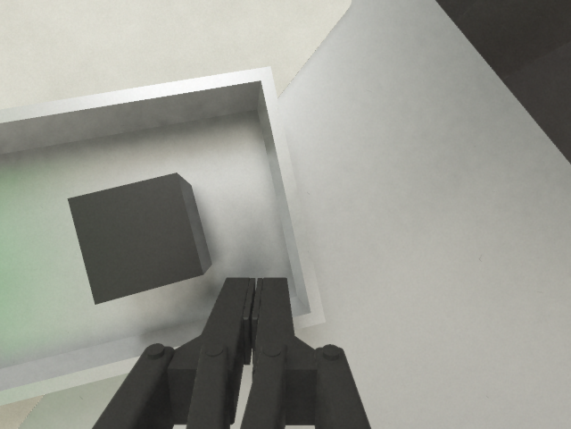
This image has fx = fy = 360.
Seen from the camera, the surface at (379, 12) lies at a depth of 8.4 inches.
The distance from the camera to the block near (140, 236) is 5.8 inches.
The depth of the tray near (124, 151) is 7.4 inches.
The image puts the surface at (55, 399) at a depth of 7.2 inches.
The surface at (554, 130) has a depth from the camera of 21.7 inches.
